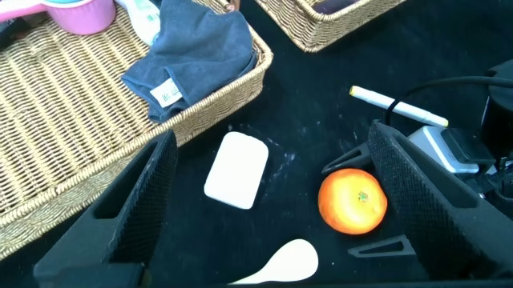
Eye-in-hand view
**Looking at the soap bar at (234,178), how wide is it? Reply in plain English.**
The physical width of the soap bar at (234,178) comes out to 5.7 centimetres.

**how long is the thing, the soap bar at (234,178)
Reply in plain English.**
The longest measurement of the soap bar at (234,178) is around 8.5 centimetres.

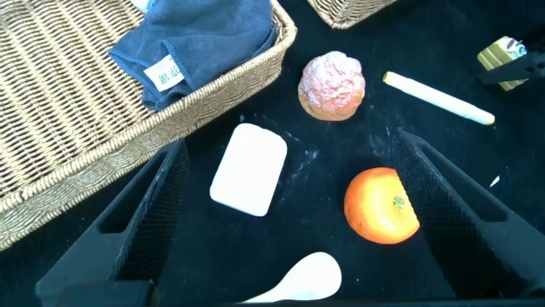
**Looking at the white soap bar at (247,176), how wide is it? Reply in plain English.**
The physical width of the white soap bar at (247,176) comes out to 5.8 centimetres.

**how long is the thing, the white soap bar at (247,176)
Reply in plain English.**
The longest measurement of the white soap bar at (247,176) is around 8.4 centimetres.

